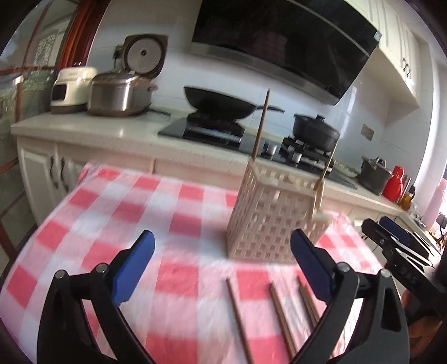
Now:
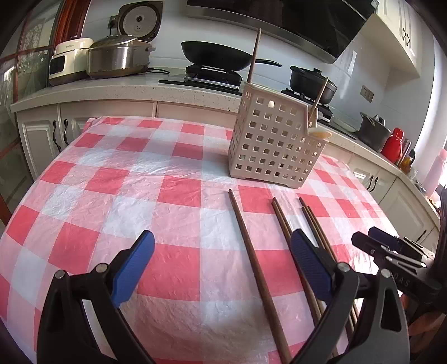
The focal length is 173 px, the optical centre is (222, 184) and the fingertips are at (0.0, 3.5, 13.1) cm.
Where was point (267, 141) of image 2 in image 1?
[269, 230]
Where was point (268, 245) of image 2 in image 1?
[262, 333]
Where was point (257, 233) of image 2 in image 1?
[252, 322]
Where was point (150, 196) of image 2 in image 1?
[148, 284]
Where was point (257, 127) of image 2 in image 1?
[260, 217]
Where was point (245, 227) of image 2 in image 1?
[241, 317]
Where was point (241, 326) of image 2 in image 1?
out of view
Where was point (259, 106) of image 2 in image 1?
[264, 197]
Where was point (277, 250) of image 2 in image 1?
[269, 336]
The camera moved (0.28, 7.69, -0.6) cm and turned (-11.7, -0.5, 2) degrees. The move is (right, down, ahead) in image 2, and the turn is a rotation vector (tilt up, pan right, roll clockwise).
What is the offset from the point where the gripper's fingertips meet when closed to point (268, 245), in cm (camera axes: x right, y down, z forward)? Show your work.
Same point in image 1: (262, 333)
Lens distortion: too large to triangulate
Depth ≈ 19.1 cm
Right of the camera ≈ 5.5 cm
Down from the camera ≈ 7.3 cm
Offset = (right, down, depth) - fingertips = (5.5, 7.3, 19.1) - (0.0, 3.5, 13.1) = (5.5, 3.8, 6.0) cm
Between the fingers? no
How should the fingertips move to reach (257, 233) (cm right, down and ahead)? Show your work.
Same point in image 1: (252, 322)
Lens distortion: too large to triangulate
Depth ≈ 20.3 cm
Right of the camera ≈ 4.3 cm
Down from the camera ≈ 6.0 cm
Offset = (right, down, depth) - fingertips = (4.3, 6.0, 20.3) - (0.0, 3.5, 13.1) = (4.3, 2.5, 7.2) cm
Between the fingers? no
